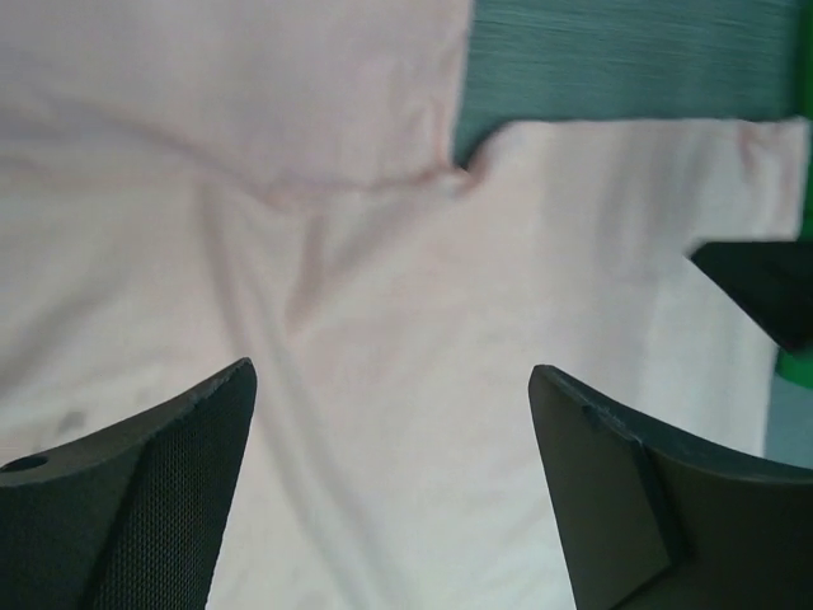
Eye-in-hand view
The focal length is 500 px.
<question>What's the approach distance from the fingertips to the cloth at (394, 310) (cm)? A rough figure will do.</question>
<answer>10 centimeters</answer>
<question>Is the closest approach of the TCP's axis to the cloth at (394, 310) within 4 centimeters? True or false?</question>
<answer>False</answer>
